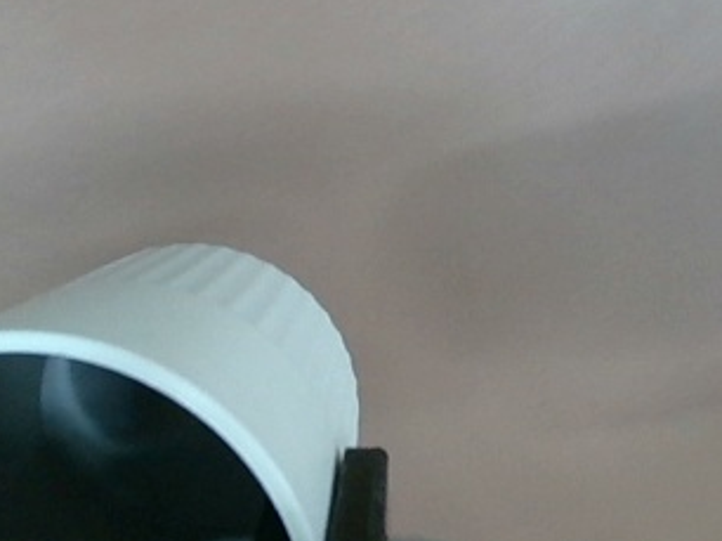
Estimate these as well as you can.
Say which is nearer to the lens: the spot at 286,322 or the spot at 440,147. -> the spot at 286,322
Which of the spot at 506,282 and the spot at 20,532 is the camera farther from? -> the spot at 506,282
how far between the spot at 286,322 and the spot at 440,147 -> 145 mm
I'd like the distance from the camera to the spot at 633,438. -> 338 mm
